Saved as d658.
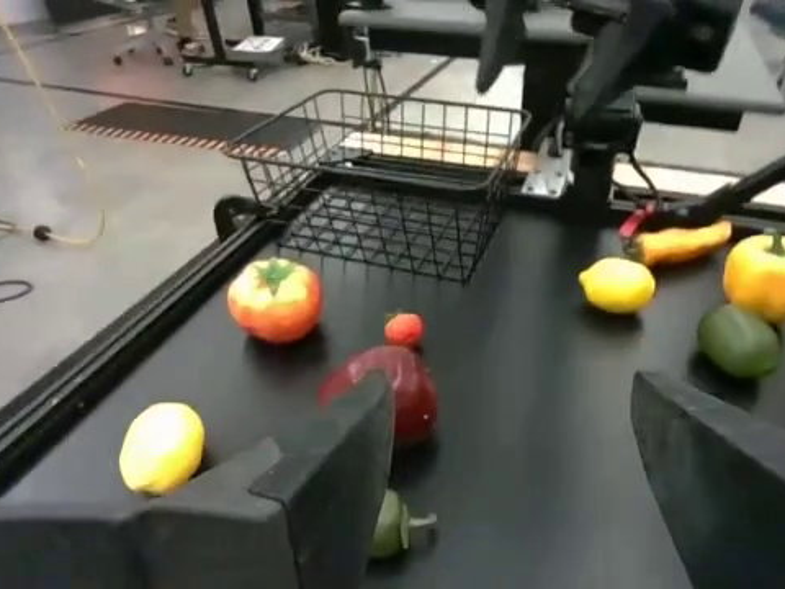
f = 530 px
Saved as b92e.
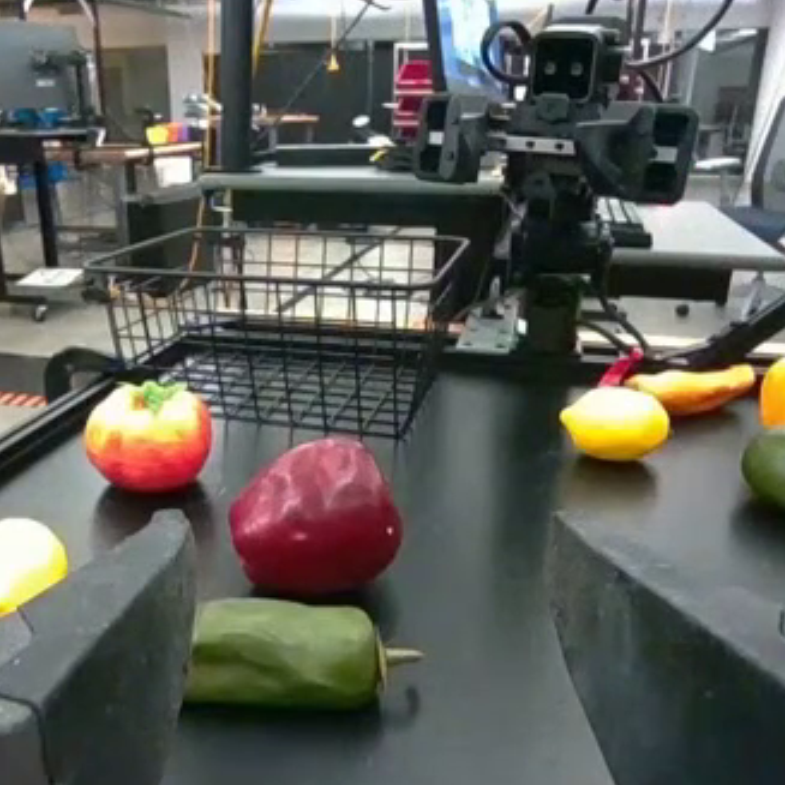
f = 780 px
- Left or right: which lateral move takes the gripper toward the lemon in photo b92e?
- Left
